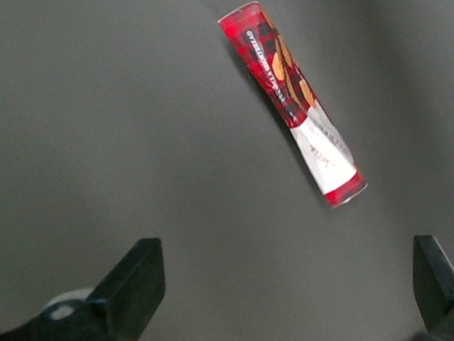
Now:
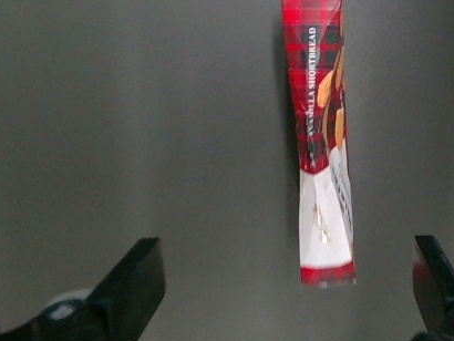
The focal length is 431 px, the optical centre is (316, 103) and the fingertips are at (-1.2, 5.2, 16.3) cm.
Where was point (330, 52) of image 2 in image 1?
[268, 41]
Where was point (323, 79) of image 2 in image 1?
[273, 60]
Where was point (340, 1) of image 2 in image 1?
[258, 5]
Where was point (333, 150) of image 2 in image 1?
[310, 109]
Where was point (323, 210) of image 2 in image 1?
[319, 147]
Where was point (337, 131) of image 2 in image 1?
[306, 96]
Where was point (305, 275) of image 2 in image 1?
[331, 198]
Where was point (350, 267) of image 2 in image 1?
[358, 177]
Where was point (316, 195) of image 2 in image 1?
[308, 139]
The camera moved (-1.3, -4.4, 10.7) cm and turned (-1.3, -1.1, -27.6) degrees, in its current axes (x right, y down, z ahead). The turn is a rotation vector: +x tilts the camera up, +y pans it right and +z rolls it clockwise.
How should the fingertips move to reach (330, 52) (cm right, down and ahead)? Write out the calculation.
In image 1: (268, 41)
Lens distortion: small
With the camera's turn undone = (268, 41) rotated by (1.3, 1.1, 27.6) degrees = (312, 18)
Parallax in y = 18 − 52 = -34 px
Pixels from centre = 18 − 103 = -85 px
Depth = (focal length × move down − pixels from centre × move ahead) / parallax = (431 × (-4.4) − (-85) × 10.7) / (-34) = (-1896.4 − (-909.5)) / (-34) = -986.9 / (-34) = 29.0 cm
Right of the camera = (x − centre x) × depth / focal length = (330 − 316) × 29.0 / 431 = 0.9 cm
Down from the camera = (y − centre y) × depth / focal length = (52 − 103) × 29.0 / 431 = -3.4 cm
Offset = (right, down, depth) − fingertips = (0.9, -3.4, 29.0) − (-1.2, 5.2, 16.3) = (2.1, -8.6, 12.7) cm
Between the fingers? no
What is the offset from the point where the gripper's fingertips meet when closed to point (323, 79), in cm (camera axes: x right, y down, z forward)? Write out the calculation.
In image 1: (273, 60)
Lens distortion: small
With the camera's turn undone = (273, 60) rotated by (1.3, 1.1, 27.6) degrees = (308, 37)
Parallax in y = 37 − 79 = -42 px
Pixels from centre = 37 − 103 = -66 px
Depth = (focal length × move down − pixels from centre × move ahead) / parallax = (431 × (-4.4) − (-66) × 10.7) / (-42) = (-1896.4 − (-706.2)) / (-42) = -1190.2 / (-42) = 28.3 cm
Right of the camera = (x − centre x) × depth / focal length = (323 − 316) × 28.3 / 431 = 0.5 cm
Down from the camera = (y − centre y) × depth / focal length = (79 − 103) × 28.3 / 431 = -1.6 cm
Offset = (right, down, depth) − fingertips = (0.5, -1.6, 28.3) − (-1.2, 5.2, 16.3) = (1.7, -6.8, 12.0) cm
Between the fingers? no
